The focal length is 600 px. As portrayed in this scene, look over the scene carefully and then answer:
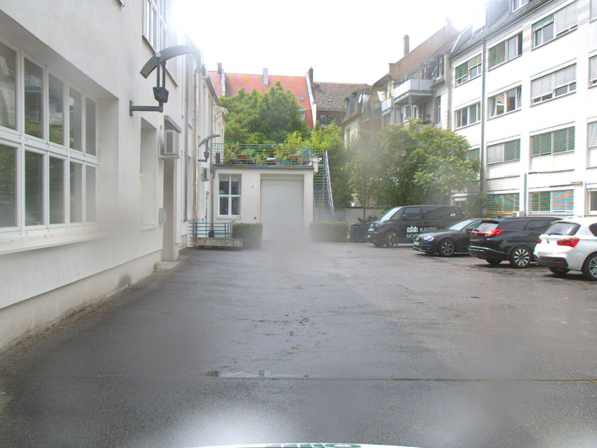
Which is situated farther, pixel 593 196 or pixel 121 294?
pixel 593 196

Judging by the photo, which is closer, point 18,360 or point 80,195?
point 18,360

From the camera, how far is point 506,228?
17675mm

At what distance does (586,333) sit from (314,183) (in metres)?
33.2

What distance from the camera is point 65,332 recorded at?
268 inches

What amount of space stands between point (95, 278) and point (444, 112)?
4135cm

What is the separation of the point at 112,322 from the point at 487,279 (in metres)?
8.80

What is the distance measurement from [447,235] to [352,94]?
47.4 m

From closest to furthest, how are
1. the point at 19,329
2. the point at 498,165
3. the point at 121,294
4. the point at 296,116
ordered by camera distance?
the point at 19,329
the point at 121,294
the point at 498,165
the point at 296,116

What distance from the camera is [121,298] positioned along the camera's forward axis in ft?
31.0

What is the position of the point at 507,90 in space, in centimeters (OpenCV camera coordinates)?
(1316, -798, 3827)

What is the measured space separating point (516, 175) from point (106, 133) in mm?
31333

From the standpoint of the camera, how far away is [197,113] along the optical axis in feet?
89.8

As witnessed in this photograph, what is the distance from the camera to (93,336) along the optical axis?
6621 millimetres

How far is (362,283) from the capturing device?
1262 cm

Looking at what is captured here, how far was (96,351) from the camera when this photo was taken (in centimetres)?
593

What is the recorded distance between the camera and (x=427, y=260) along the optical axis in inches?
734

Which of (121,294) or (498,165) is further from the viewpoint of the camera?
(498,165)

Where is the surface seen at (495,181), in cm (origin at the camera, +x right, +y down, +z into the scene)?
(1260, -261, 3890)

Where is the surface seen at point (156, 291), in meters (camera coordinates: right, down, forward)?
(-2.45, 1.09, 10.30)

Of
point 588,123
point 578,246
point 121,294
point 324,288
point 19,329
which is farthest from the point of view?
point 588,123

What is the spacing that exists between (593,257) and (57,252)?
12.3 m

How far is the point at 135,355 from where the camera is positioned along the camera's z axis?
578 cm
